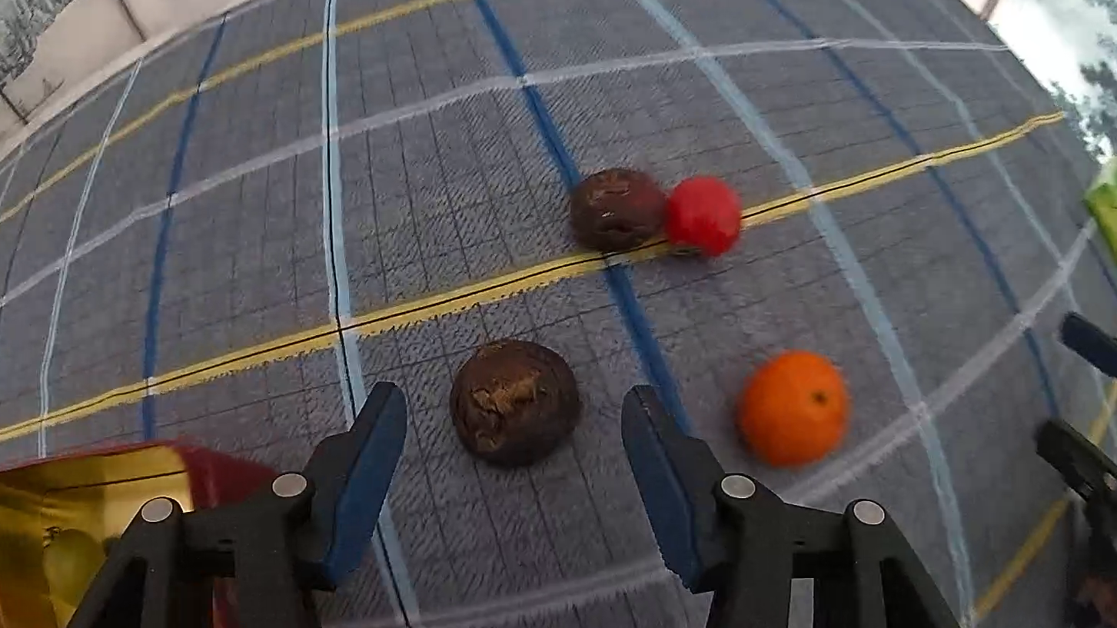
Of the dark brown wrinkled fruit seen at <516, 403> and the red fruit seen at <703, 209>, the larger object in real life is the dark brown wrinkled fruit.
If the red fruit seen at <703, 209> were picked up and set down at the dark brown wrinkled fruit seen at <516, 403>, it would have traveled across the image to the left.
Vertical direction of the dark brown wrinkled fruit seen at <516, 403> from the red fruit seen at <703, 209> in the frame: down
